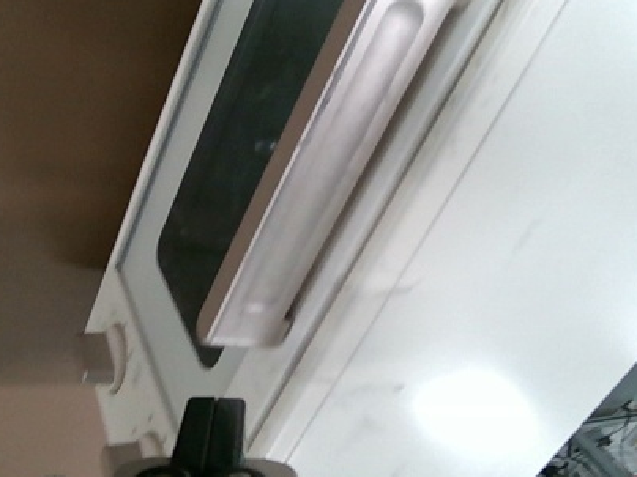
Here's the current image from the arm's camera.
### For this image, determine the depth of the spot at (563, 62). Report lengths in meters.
0.16 m

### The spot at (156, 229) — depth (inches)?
12 in

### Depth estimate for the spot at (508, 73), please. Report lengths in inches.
6 in

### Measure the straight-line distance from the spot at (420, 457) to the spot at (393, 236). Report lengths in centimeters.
13 cm

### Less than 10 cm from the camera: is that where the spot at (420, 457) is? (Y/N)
N

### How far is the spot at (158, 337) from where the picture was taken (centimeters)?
29 cm

